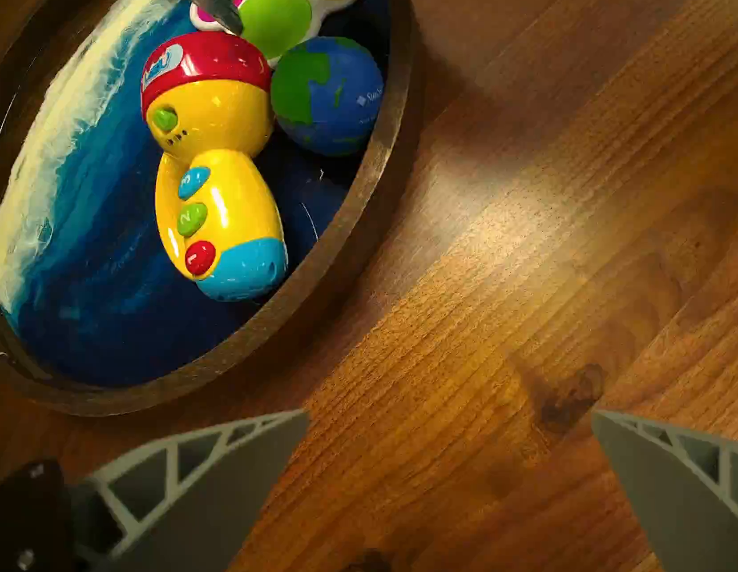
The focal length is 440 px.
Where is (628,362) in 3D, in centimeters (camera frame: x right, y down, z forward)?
(14.6, 4.3, 22.1)

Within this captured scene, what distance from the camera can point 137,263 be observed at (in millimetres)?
311

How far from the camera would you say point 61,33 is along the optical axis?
15.40 inches

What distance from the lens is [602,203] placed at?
0.782 feet

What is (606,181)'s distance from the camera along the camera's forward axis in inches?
9.44

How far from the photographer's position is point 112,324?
310 millimetres

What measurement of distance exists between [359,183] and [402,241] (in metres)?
0.052

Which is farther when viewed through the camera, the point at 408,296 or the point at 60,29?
the point at 60,29

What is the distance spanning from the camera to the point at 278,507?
268 mm

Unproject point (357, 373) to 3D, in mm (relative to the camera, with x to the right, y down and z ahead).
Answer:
(-8, 54, 266)

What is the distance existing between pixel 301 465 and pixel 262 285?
4.53 inches

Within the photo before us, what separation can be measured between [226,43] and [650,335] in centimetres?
28.5

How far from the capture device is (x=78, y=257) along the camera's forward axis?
32.8 centimetres

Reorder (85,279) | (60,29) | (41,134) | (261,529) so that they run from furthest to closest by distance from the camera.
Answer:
(60,29) → (41,134) → (85,279) → (261,529)

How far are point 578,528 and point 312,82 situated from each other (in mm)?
280

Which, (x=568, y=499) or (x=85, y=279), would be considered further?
(x=85, y=279)

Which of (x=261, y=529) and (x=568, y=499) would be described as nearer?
(x=568, y=499)

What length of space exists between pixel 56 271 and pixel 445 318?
29.9cm

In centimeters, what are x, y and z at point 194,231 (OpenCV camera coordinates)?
(-9.1, -2.8, 23.3)

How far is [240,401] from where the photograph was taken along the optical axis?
286 millimetres

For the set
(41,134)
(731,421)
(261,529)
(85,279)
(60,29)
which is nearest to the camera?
(731,421)

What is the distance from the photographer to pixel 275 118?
0.262 meters

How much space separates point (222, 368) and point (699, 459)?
22.6 centimetres
